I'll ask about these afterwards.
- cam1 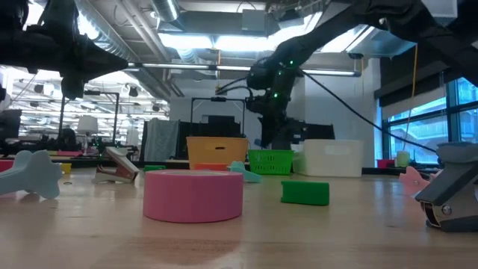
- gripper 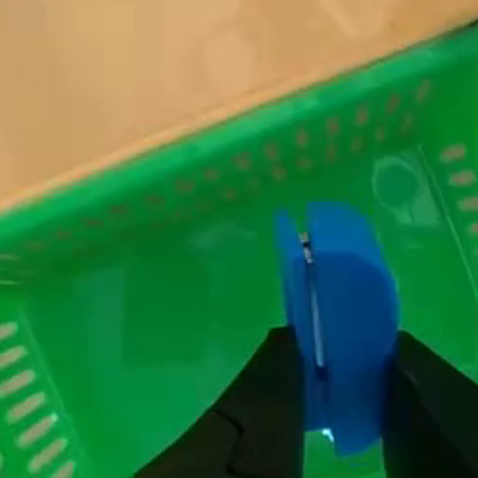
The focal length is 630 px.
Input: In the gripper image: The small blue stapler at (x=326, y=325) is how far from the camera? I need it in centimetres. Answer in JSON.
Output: {"estimate_cm": 9}
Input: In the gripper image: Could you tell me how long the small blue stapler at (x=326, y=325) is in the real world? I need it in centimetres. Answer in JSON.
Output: {"estimate_cm": 4}
